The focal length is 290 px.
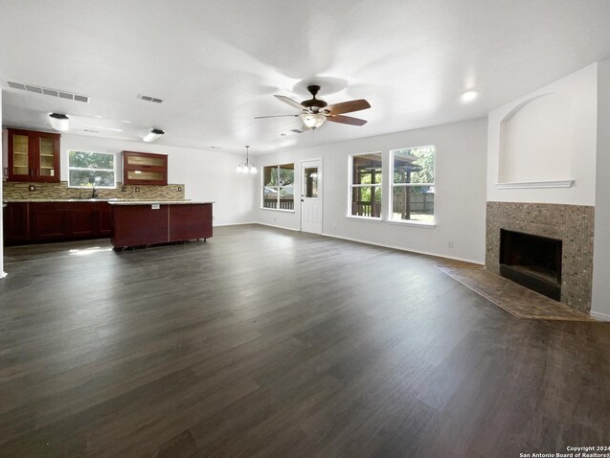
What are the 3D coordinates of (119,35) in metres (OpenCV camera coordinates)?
(-1.67, -1.73, 2.57)

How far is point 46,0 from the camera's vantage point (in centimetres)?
212

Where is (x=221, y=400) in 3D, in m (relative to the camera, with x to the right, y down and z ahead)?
(-0.46, 0.95, 1.59)

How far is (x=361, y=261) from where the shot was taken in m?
5.01

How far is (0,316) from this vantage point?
102 inches

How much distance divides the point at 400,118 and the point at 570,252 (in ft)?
10.3

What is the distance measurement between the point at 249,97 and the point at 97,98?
2.30 metres

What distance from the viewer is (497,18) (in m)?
2.24

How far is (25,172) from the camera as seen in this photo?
6.28 metres

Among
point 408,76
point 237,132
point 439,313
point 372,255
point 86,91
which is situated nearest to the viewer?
point 439,313

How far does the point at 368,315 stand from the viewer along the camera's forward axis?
108 inches

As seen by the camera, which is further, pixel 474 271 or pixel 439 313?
pixel 474 271

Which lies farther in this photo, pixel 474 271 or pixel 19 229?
pixel 19 229

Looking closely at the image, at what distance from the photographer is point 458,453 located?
1.27 m

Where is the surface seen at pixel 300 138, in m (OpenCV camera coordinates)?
(-0.12, -2.22, 7.01)

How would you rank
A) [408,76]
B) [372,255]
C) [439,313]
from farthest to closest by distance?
[372,255], [408,76], [439,313]

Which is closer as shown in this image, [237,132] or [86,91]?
[86,91]

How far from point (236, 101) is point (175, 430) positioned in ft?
13.4

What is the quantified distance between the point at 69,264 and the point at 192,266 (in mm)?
1918

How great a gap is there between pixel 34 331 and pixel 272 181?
817 centimetres

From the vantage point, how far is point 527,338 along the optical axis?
2.34 metres

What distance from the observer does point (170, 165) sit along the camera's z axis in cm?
859

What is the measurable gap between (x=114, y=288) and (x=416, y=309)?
3.43 m
